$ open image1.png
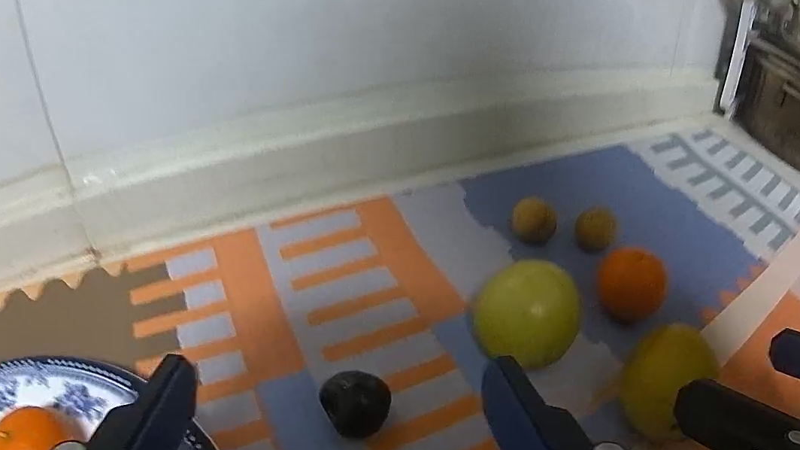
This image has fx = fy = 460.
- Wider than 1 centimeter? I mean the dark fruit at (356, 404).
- Yes
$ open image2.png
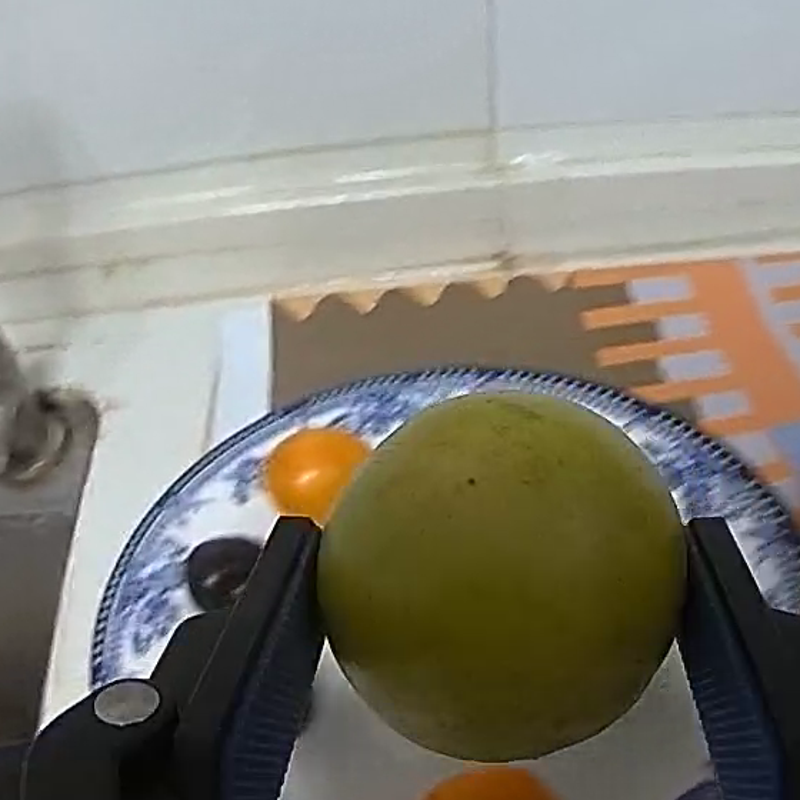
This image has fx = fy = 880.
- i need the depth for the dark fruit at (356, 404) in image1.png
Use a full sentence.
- The dark fruit at (356, 404) in image1.png is at a depth of 16.3 centimeters.
